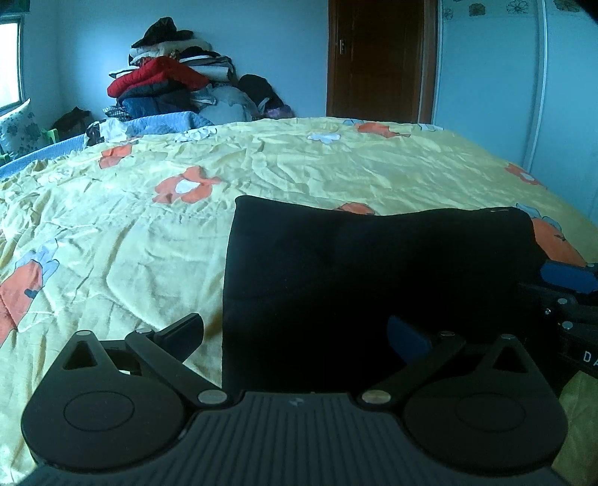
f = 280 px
In the real scene, the surface at column 178, row 160 and the surface at column 422, row 202 are separated by 36 centimetres, point to point.
In the real scene, the surface at column 447, row 183 and the surface at column 195, row 82 are separated by 186 centimetres, point to point.
In the real scene, the surface at column 221, row 259 and the surface at column 511, row 186 are separated by 43 centimetres, point to point.
Looking through the camera, the surface at column 195, row 82 is about 156 centimetres away.
With the surface at column 221, row 259 set to zero depth, the surface at column 209, row 32 sits at 152 centimetres.
